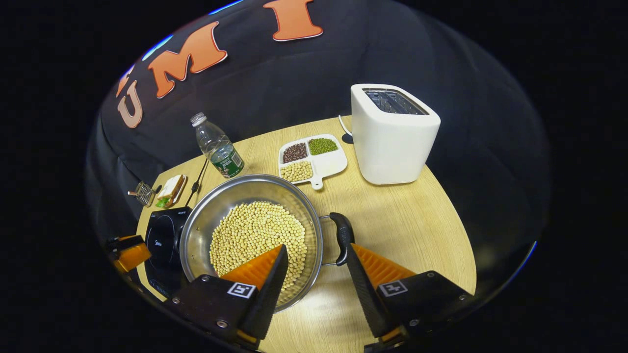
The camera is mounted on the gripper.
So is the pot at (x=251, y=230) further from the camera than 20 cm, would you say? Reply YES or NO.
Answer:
YES
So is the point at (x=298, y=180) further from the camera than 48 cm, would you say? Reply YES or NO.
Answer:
NO
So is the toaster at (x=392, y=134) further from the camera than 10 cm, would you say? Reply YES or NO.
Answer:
YES
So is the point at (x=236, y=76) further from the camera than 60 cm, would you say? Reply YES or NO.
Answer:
NO
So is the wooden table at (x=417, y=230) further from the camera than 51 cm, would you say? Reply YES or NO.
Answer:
NO
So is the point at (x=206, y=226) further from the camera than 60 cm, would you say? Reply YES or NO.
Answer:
NO
